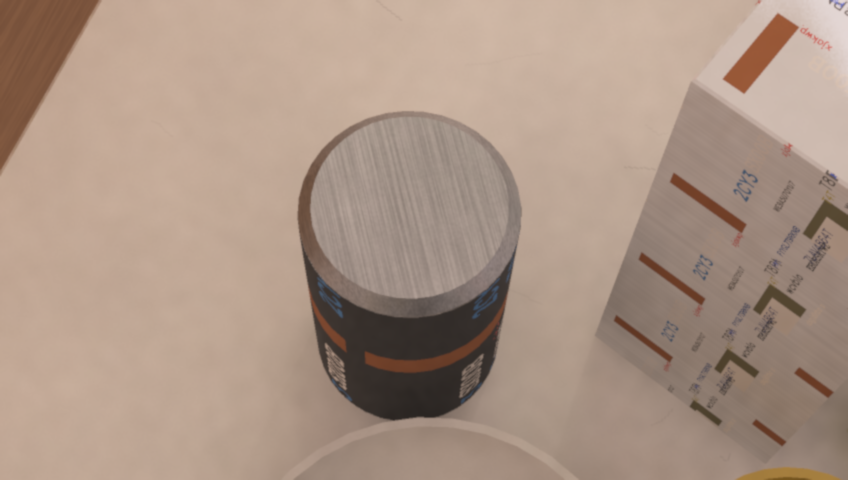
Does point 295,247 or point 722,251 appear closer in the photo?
point 722,251

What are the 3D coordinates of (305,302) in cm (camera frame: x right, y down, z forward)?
(-4.4, 2.3, 55.1)

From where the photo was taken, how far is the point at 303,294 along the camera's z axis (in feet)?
1.811

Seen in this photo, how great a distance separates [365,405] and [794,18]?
22.0 centimetres

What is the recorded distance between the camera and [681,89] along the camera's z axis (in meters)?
0.587

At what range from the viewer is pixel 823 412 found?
0.538 meters

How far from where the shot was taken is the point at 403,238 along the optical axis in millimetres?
429

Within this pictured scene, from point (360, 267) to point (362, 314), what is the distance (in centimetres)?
1.5

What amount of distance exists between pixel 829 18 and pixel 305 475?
22.5 centimetres

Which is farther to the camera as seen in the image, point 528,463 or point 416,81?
point 416,81

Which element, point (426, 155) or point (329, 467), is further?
point (329, 467)

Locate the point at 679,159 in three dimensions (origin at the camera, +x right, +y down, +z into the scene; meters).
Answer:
(0.069, -0.022, 0.400)

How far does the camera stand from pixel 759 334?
450mm

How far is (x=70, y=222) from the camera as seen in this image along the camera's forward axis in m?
0.562

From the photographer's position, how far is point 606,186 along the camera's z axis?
0.570m

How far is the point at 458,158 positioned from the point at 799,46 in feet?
0.367

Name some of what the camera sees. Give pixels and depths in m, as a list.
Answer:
- can [408,261]: 0.426 m

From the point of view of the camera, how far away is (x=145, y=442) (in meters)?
0.530
